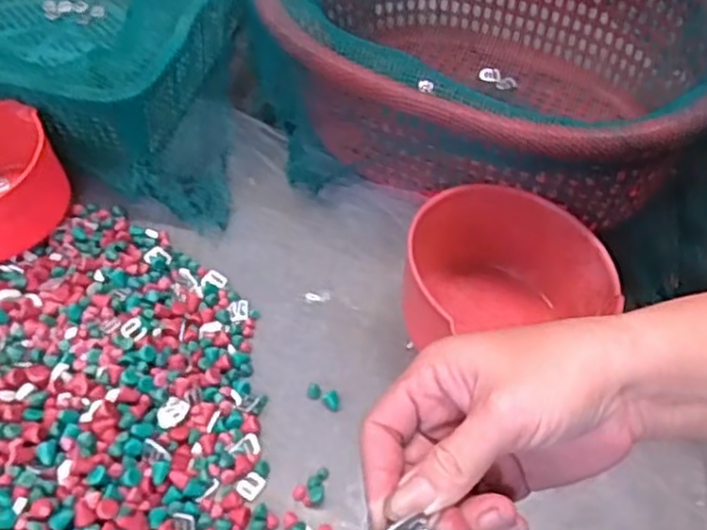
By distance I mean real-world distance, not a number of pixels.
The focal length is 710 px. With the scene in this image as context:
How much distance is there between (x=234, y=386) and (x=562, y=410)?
0.434 m

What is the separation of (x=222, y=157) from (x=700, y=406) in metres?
0.589

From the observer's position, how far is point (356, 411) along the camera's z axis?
2.063 ft

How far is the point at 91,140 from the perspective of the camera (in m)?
0.731

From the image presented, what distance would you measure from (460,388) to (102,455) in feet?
1.284

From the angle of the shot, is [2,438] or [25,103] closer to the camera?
[2,438]

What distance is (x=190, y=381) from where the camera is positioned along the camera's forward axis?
642mm

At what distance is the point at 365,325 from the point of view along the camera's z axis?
0.683 m

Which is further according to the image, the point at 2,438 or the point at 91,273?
the point at 91,273

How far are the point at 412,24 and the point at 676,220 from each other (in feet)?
1.515

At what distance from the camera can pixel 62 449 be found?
1.911 feet

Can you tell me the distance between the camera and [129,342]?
653 millimetres

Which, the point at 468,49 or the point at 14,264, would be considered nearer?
the point at 14,264

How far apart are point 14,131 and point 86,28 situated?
27.8cm

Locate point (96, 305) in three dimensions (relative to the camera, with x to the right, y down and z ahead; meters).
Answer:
(-0.224, 0.032, 0.674)

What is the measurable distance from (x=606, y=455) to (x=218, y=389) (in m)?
0.424

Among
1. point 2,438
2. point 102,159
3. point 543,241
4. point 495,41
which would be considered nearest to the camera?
point 2,438

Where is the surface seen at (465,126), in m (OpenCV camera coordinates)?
(0.100, -0.122, 0.601)

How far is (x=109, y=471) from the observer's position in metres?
0.580

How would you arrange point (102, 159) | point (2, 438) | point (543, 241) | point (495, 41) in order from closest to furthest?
point (2, 438) < point (543, 241) < point (102, 159) < point (495, 41)

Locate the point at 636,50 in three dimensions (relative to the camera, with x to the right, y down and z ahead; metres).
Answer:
(0.358, -0.271, 0.831)

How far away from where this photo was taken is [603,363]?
0.858ft

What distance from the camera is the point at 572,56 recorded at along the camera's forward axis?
2.950 feet
